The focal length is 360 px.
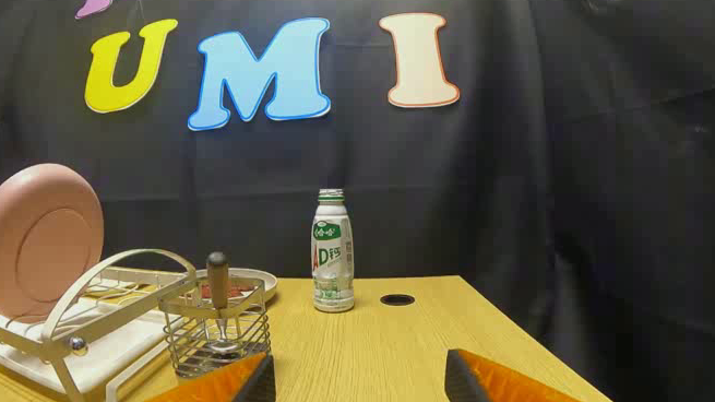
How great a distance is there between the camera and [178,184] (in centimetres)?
77.8

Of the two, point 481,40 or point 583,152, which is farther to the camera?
point 481,40

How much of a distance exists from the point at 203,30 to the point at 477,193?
2.798ft

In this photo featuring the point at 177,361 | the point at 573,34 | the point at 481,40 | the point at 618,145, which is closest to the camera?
the point at 177,361

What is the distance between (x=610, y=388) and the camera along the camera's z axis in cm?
46.1

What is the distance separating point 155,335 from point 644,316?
2.374 ft

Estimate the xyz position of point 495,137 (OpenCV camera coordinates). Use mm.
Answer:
(311, -169, 762)

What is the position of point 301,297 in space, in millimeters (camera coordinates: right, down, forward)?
(-97, 190, 592)

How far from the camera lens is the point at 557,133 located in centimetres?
70.2

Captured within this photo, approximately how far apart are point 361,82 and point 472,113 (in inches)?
10.27

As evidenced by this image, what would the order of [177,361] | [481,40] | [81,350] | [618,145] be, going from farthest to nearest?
[481,40] → [618,145] → [177,361] → [81,350]

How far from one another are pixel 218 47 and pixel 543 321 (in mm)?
1114

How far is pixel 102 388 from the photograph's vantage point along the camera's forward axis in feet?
0.666

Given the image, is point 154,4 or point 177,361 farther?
point 154,4

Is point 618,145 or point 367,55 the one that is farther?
point 367,55

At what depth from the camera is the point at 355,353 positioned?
0.352 metres

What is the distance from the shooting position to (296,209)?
76.6 centimetres

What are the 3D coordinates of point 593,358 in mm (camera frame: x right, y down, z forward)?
(472, 357, 535)

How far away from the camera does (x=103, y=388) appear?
20.4cm

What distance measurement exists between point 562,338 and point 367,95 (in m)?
0.762

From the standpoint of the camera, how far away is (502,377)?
111 millimetres

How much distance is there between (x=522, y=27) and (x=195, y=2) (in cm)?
89.6

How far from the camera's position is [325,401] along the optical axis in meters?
0.251
